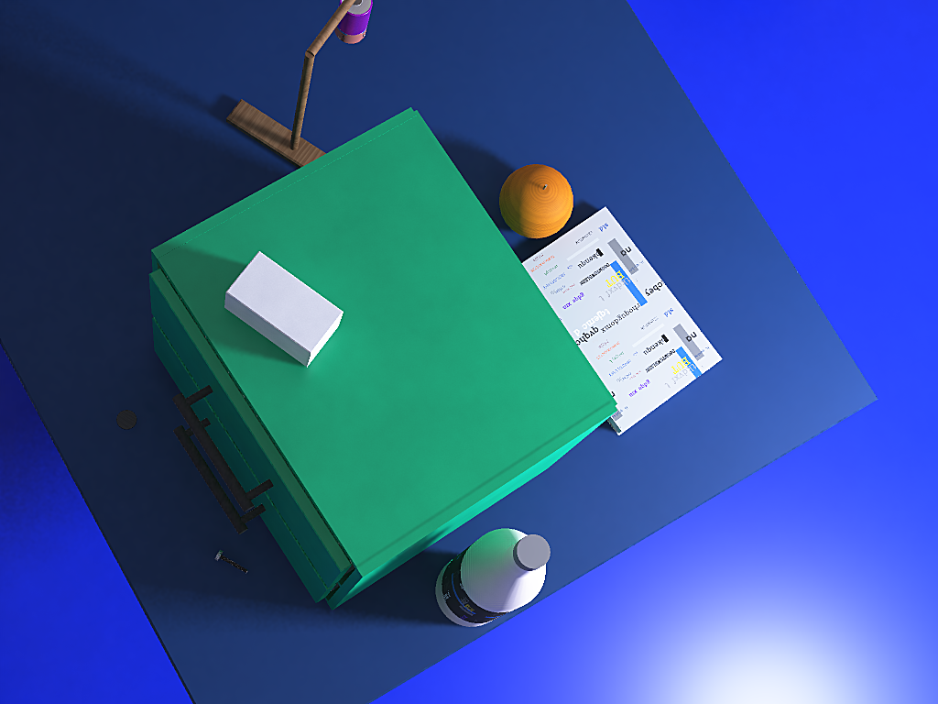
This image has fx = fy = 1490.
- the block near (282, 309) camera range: 4.2 feet
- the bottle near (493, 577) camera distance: 4.5 feet
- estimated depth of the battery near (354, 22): 5.0 feet
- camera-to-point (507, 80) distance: 5.8 feet
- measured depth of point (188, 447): 4.9 feet
